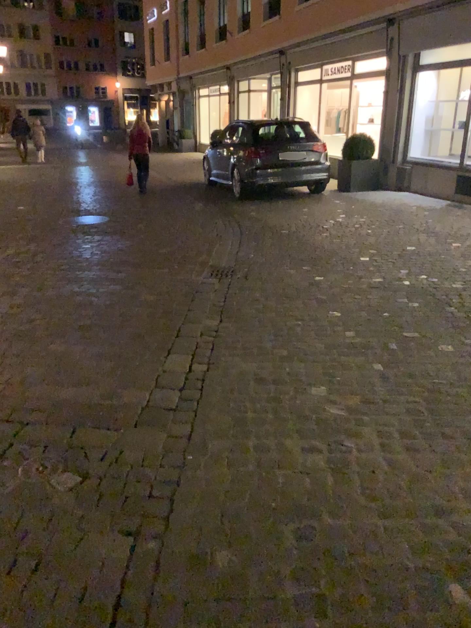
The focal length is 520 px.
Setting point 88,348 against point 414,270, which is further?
point 414,270

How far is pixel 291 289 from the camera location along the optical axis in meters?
4.44

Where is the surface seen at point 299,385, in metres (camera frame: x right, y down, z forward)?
(0.35, 0.42, 2.80)

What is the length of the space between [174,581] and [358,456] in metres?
0.92

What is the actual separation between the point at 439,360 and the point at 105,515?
2067mm

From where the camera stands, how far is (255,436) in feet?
7.68

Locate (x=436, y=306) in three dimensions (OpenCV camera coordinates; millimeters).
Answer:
(1522, -4, 3928)

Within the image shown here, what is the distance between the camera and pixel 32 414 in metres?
2.50

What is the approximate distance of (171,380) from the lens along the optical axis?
2887 millimetres

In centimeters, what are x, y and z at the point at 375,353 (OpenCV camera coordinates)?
(85, 28, 316)

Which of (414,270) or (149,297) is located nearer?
(149,297)

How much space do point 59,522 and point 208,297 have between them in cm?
263

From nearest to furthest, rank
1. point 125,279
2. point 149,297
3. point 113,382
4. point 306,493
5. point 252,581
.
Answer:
1. point 252,581
2. point 306,493
3. point 113,382
4. point 149,297
5. point 125,279

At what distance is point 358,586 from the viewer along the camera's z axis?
155 cm

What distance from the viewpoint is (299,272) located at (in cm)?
493

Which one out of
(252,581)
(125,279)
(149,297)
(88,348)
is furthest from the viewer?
(125,279)

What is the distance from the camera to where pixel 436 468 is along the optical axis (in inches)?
81.1

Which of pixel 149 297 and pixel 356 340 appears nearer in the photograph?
pixel 356 340

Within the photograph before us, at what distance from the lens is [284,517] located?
185 cm

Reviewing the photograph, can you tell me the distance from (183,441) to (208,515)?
493 mm

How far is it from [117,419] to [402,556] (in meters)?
1.40

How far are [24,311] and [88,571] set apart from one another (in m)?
2.60

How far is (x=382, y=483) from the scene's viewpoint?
1990 millimetres
